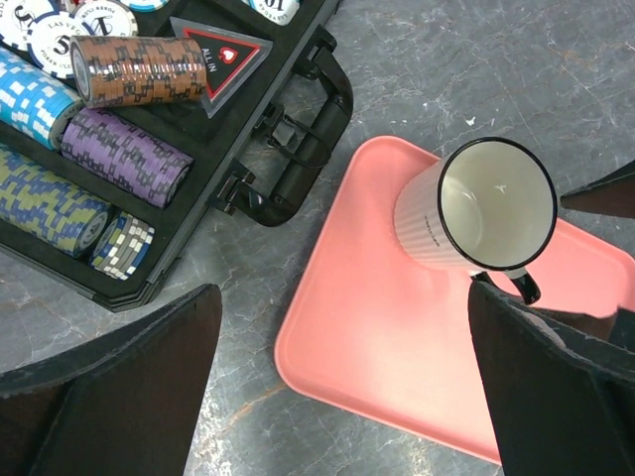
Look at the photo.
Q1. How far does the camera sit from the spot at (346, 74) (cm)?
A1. 37.0 centimeters

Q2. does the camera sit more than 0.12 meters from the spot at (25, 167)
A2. yes

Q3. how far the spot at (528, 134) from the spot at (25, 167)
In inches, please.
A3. 15.7 inches

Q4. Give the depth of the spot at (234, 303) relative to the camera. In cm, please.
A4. 33.7 centimeters

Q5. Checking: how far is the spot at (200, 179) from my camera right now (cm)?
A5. 29.1 centimeters

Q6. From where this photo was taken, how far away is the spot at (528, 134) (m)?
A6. 0.394 meters

